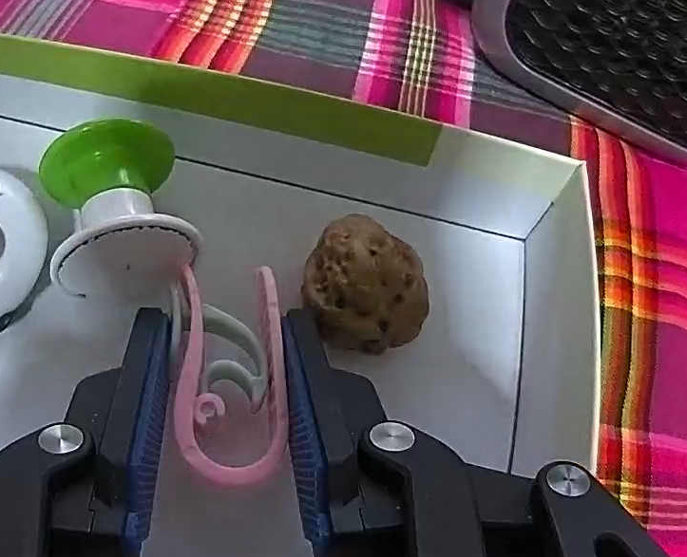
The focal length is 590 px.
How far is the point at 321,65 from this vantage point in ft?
0.60

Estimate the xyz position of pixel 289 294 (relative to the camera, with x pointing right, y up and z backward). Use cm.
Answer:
(-1.3, -0.4, -14.3)

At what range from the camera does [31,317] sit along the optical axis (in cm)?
12.7

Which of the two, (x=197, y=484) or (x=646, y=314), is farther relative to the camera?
(x=646, y=314)

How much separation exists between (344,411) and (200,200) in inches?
3.11

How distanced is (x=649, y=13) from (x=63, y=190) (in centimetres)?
16.7

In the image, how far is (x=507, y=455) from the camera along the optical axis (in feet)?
0.43

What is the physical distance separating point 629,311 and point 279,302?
10.1 cm

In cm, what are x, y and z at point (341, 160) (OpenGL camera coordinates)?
(0.0, 2.9, -14.5)

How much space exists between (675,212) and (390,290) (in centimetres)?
12.4

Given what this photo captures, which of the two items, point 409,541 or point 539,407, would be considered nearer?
point 409,541

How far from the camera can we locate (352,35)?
192mm

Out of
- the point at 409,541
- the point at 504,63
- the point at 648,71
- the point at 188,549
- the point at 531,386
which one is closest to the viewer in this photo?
the point at 409,541

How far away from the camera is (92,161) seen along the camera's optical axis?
11.8 cm

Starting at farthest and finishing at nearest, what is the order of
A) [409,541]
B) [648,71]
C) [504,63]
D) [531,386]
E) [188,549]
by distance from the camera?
1. [504,63]
2. [648,71]
3. [531,386]
4. [188,549]
5. [409,541]

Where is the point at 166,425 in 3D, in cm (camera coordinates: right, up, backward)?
(-3.8, -3.4, -12.4)

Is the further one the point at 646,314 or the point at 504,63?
the point at 504,63

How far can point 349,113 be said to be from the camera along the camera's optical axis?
130 millimetres

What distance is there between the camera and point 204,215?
14.8 cm

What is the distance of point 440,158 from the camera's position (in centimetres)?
13.9

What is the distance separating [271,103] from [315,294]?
46 mm

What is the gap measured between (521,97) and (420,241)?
0.07 meters

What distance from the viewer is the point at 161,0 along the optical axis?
18.6 centimetres
